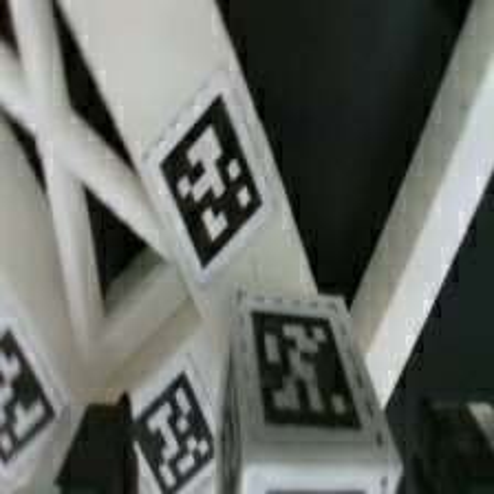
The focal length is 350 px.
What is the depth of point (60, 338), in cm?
10.7
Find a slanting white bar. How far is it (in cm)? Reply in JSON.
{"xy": [450, 166], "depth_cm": 16.3}
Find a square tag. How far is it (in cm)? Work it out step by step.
Location: (206, 168)
Edge pixels: (163, 198), (257, 160)
Size in the image = √((257 - 163)² + (198 - 160)²) = 101 px
Physical size ≈ 2.6 cm
Distance from the camera = focal length × physical size / size in the image = 350 × 2.6 / 101 = 9.0 cm
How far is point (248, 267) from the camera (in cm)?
9.8
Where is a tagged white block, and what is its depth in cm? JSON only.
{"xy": [303, 413], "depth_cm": 7.1}
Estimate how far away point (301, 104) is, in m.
0.184
